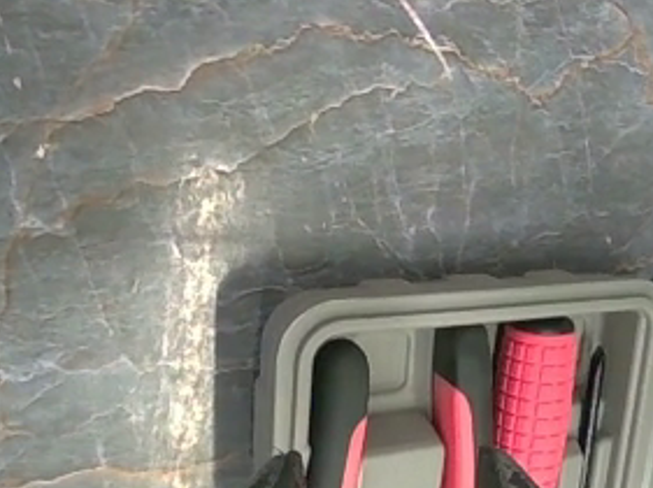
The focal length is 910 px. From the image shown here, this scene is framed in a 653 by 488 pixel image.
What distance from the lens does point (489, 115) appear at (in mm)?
247

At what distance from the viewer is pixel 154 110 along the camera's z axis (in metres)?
0.21

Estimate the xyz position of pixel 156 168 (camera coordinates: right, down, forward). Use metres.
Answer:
(-0.038, -0.017, 0.214)

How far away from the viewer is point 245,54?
0.714ft

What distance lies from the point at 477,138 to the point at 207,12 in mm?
79

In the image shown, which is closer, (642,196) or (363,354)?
(363,354)

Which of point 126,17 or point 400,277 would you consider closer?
point 126,17

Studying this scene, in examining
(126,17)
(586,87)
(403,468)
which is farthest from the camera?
(586,87)

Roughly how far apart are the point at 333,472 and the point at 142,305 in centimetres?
6.1

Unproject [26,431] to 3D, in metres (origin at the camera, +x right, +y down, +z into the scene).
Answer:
(-0.069, 0.044, 0.214)

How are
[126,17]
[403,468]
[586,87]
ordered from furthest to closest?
[586,87], [403,468], [126,17]

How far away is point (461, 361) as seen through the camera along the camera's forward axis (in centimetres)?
23.3

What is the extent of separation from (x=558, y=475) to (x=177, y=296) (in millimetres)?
122

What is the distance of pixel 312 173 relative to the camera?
0.755ft

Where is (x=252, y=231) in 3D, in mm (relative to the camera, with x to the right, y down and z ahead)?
(-18, -3, 226)

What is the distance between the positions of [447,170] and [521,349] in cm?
5.2

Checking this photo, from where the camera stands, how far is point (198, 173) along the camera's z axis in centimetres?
21.9

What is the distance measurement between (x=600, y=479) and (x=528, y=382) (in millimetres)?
51

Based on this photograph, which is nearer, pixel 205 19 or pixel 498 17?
pixel 205 19

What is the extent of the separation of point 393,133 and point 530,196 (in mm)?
48

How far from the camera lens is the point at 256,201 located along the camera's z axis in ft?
0.74

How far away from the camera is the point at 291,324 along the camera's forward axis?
0.695 ft

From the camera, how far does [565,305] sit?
0.24m
